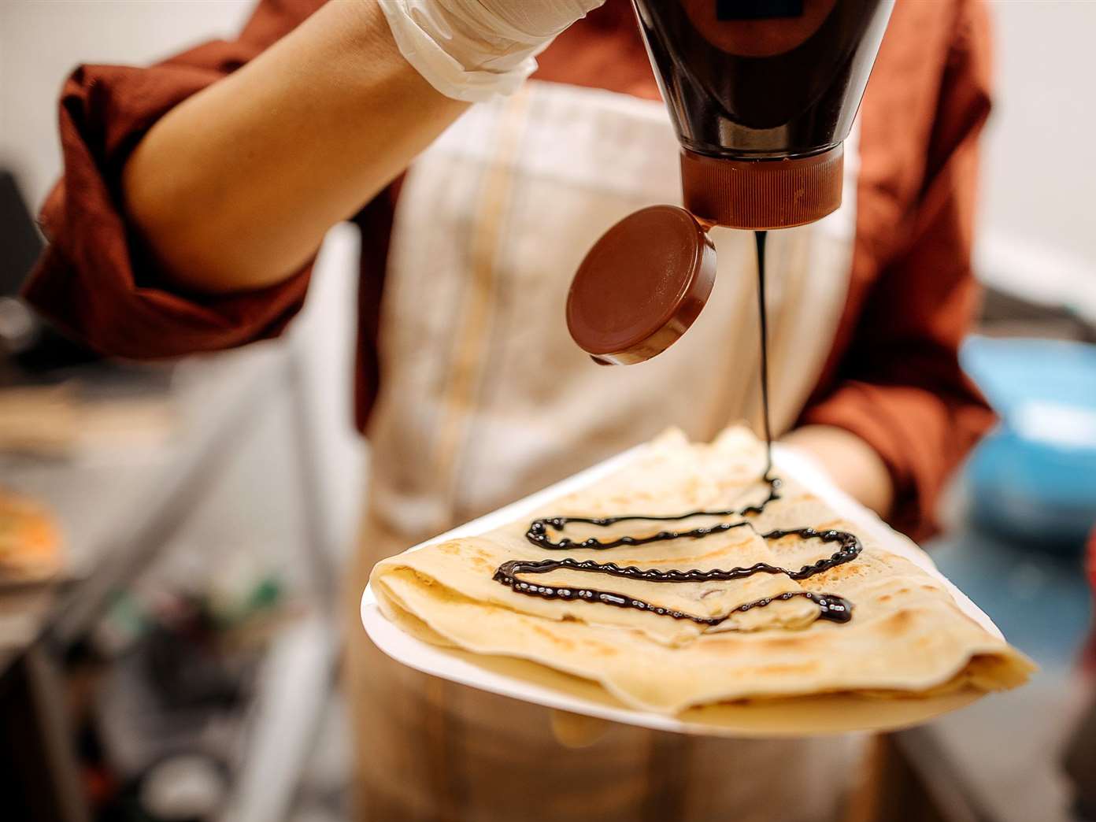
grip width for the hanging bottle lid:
51 mm
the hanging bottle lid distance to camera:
343 mm
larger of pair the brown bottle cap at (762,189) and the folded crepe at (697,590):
the folded crepe
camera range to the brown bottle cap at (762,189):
326 mm
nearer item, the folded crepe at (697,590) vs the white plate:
the white plate
